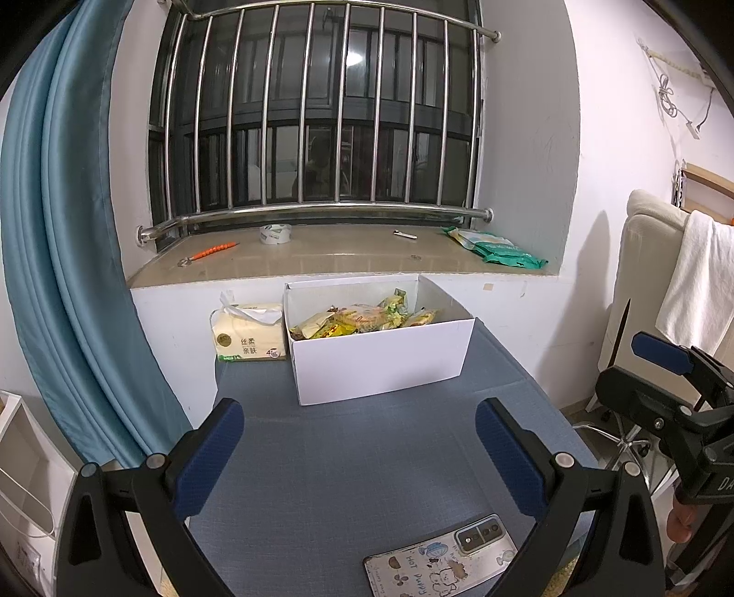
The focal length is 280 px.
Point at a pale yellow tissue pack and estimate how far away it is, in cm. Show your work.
Location: (250, 338)
Edge pixels: (246, 304), (249, 360)
Size in the image = √((249 - 246)² + (360 - 304)²) = 56 px
Physical size ≈ 10.1 cm
Distance = focal length · physical size / size in the image = 280 · 10.1 / 56 = 50.5 cm
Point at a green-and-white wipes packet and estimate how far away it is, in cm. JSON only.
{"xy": [498, 248], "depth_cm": 74.2}
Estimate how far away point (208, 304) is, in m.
0.553
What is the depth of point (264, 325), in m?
0.463
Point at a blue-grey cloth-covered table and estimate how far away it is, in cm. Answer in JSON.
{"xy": [367, 459], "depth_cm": 33.0}
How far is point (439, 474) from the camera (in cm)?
30.9
